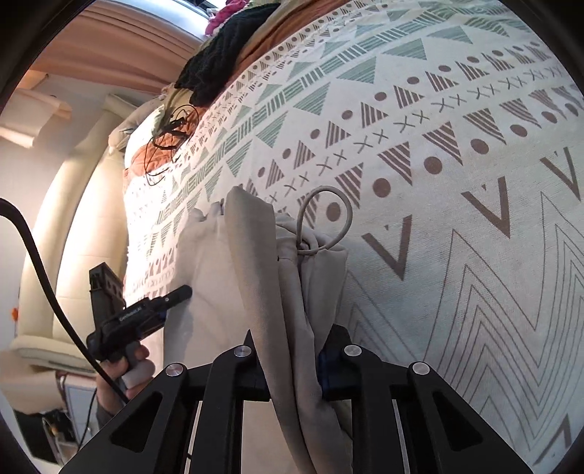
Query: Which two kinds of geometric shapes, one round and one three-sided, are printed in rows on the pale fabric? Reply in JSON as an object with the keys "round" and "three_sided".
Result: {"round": "dots", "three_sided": "triangles"}
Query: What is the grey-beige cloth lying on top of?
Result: The grey-beige cloth is lying on top of a pale fabric with a geometric pattern.
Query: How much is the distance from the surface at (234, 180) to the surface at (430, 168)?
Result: Estimated: 0.275 m.
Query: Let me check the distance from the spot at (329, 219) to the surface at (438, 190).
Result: Best guess: 0.089 m.
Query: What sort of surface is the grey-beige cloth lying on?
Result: A pale, patterned fabric cover
